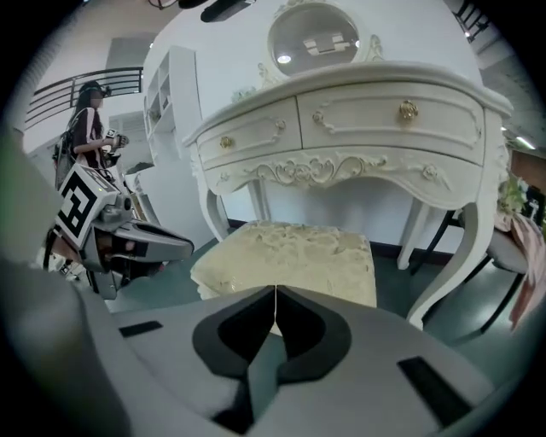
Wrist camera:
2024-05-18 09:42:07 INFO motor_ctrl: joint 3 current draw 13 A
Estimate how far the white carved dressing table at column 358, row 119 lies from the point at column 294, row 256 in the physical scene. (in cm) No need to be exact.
27cm.

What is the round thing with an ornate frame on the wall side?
It is a mirror.

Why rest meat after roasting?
Resting lets the juices settle back into the meat, so it stays moist when cut.

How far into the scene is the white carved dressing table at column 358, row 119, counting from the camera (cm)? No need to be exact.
17cm.

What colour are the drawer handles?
The drawer handles are gold.

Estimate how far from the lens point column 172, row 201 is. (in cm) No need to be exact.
84cm.

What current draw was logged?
13 A

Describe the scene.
A gripper points towards an ornate dressing table with a round mirror and a padded seat beneath it. A person stands on the left near some robotic equipment, with shelves and a railing behind. On the right there is a chair with a pinkish cloth draped over it.

